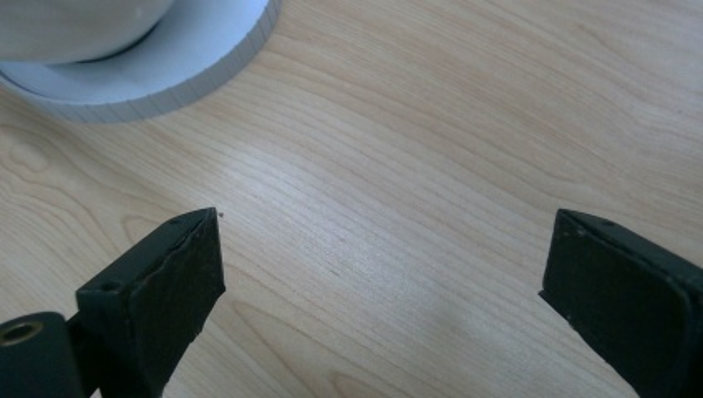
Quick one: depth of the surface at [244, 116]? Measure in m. 0.184
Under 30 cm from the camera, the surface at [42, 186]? yep
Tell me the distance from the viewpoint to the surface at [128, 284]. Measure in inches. 2.3
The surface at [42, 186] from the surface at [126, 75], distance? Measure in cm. 6.7
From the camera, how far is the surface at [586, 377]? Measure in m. 0.136
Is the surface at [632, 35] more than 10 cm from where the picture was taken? yep
